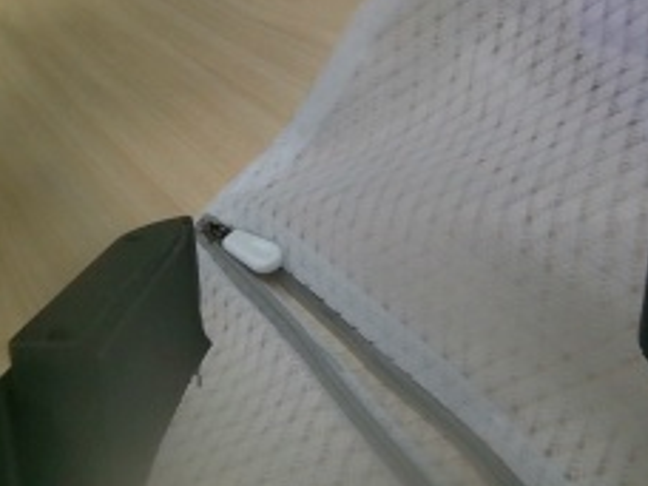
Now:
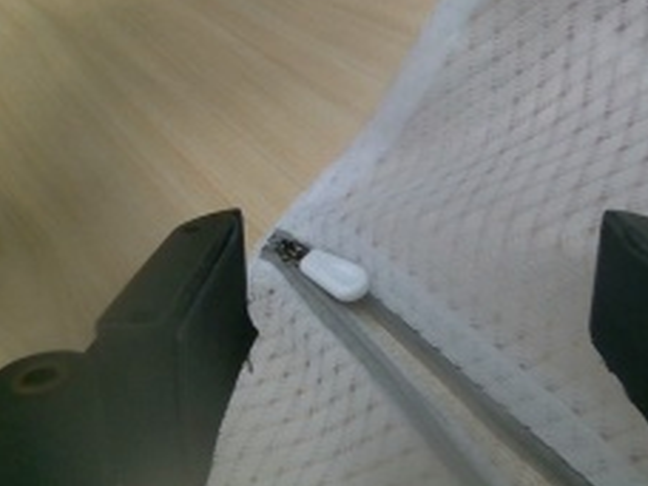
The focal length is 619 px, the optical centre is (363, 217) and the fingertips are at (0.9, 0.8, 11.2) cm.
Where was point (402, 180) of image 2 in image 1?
[315, 172]
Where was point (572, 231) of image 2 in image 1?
[462, 221]
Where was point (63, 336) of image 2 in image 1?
[4, 317]
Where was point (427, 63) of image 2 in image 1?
[339, 74]
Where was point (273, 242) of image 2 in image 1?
[201, 225]
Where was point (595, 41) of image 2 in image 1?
[475, 59]
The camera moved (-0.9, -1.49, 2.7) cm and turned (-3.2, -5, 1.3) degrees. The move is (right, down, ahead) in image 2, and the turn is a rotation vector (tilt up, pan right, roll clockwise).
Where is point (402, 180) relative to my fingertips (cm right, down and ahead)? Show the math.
Match in image 1: (315, 172)
Lens distortion: small
Without the rotation = (315, 172) rotated by (3.2, 5, -1.3) degrees = (368, 138)
Parallax in y = 138 - 180 = -42 px
Pixels from centre = 138 - 217 = -79 px
Depth = (focal length * move down - pixels from centre * move ahead) / parallax = (619 * (-1.49) - (-79) * 2.7) / (-42) = (-922.31 - (-213.3)) / (-42) = -709.01 / (-42) = 16.9 cm
Right of the camera = (x - centre x) * depth / focal length = (402 - 363) * 16.9 / 619 = 1.1 cm
Down from the camera = (y - centre y) * depth / focal length = (180 - 217) * 16.9 / 619 = -1.0 cm
Offset = (right, down, depth) - fingertips = (1.1, -1.0, 16.9) - (0.9, 0.8, 11.2) = (0.2, -1.8, 5.7) cm
Between the fingers? no
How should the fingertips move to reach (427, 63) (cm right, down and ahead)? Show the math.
Match in image 1: (339, 74)
Lens distortion: small
Without the rotation = (339, 74) rotated by (3.2, 5, -1.3) degrees = (389, 37)
Parallax in x = 389 - 427 = -38 px
Pixels from centre = 389 - 363 = 26 px
Depth = (focal length * move right - pixels from centre * move ahead) / parallax = (619 * (-0.9) - 26 * 2.7) / (-38) = (-557.1 - 70.2) / (-38) = -627.3 / (-38) = 16.5 cm
Right of the camera = (x - centre x) * depth / focal length = (427 - 363) * 16.5 / 619 = 1.7 cm
Down from the camera = (y - centre y) * depth / focal length = (63 - 217) * 16.5 / 619 = -4.1 cm
Offset = (right, down, depth) - fingertips = (1.7, -4.1, 16.5) - (0.9, 0.8, 11.2) = (0.8, -4.9, 5.3) cm
Between the fingers? no
